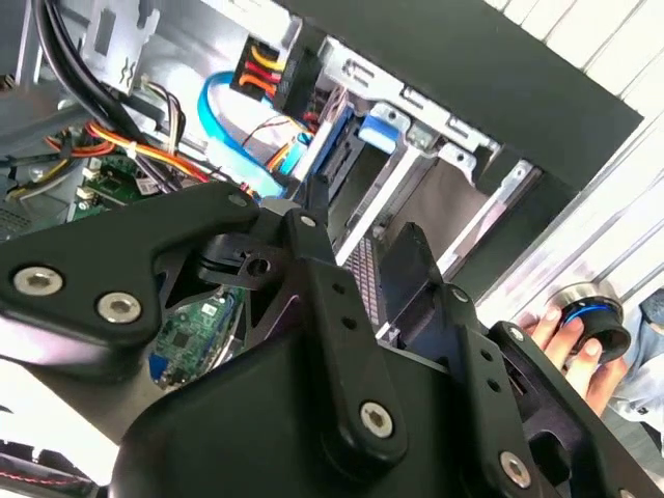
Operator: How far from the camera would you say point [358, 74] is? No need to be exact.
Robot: 15 centimetres
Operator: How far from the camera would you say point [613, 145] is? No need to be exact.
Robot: 16 centimetres
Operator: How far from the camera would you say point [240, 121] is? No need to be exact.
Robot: 33 centimetres
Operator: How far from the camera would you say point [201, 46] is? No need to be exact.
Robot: 30 centimetres
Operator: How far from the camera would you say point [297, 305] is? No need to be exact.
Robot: 9 centimetres
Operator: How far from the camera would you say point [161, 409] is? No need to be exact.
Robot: 6 centimetres
